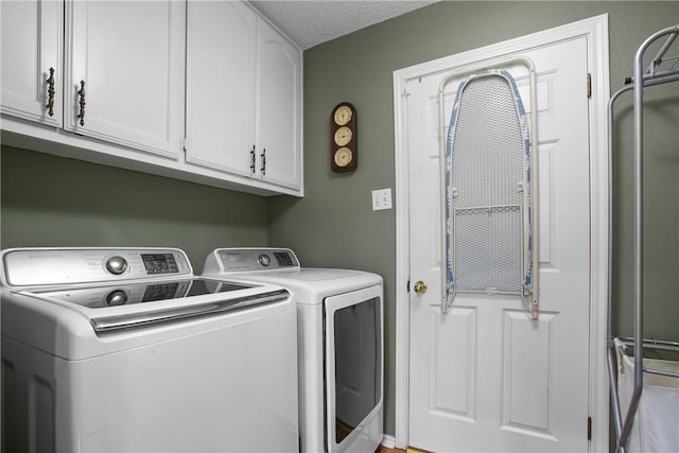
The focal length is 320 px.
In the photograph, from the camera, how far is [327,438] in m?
1.26

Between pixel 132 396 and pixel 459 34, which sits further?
pixel 459 34

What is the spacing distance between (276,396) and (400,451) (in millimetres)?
1141

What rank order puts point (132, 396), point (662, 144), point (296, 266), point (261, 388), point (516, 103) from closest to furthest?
point (132, 396) → point (261, 388) → point (662, 144) → point (516, 103) → point (296, 266)

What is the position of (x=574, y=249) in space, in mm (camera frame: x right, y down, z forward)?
(1063, 106, 1459)

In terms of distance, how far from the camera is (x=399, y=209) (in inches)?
72.6

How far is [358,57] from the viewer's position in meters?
2.02

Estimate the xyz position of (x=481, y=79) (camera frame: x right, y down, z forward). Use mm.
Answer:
(731, -762, 1665)

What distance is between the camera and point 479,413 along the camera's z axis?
1635 mm

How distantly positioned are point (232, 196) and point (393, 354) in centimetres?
138

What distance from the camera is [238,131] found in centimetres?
166

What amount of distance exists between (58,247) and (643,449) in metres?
2.08

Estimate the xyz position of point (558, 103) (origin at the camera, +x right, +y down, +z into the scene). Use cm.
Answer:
(102, -57, 150)

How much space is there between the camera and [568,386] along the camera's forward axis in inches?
57.4

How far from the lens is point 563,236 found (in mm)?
1480

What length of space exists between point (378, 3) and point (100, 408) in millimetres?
2091

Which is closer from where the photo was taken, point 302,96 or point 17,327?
point 17,327

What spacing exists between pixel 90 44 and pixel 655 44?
2.15 m

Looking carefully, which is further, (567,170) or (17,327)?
(567,170)

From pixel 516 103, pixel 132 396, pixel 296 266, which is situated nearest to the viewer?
pixel 132 396

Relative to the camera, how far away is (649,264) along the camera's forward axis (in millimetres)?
1316

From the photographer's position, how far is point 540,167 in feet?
5.04

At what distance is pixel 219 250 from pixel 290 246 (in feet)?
2.14
